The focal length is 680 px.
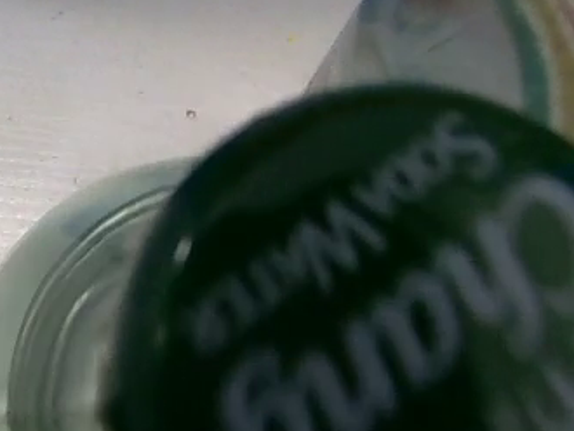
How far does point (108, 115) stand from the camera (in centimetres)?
20.3

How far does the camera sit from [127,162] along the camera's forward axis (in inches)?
7.90

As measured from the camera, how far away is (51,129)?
0.197 m

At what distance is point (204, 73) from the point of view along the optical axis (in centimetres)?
21.5

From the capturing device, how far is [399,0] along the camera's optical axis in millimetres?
108

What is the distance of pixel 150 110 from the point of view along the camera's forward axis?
0.207 metres

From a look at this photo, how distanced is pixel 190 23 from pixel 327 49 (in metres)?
0.046

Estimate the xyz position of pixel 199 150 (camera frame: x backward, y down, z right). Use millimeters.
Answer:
(-208, -20, -27)

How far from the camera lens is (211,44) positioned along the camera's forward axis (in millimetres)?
219

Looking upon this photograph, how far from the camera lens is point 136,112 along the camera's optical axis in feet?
0.675

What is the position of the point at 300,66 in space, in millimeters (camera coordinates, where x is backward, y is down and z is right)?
(-225, -48, 4)

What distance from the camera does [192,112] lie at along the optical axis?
21.1 cm

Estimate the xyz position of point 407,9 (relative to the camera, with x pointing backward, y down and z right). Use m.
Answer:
(-0.106, -0.031, 0.018)
